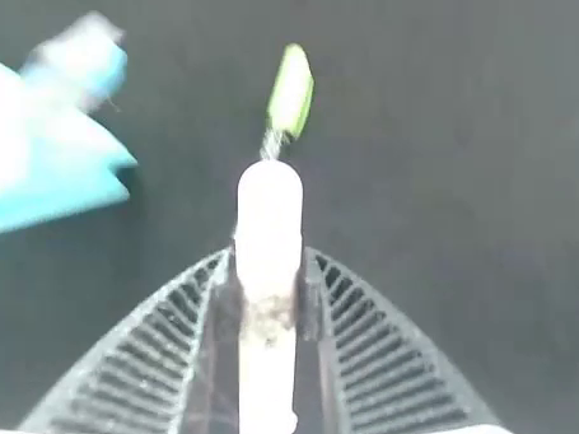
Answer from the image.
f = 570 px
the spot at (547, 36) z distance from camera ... 36 centimeters.
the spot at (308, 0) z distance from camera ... 35 centimeters.
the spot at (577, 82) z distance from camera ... 35 centimeters.
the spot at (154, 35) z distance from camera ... 34 centimeters.
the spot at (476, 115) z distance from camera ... 34 centimeters.
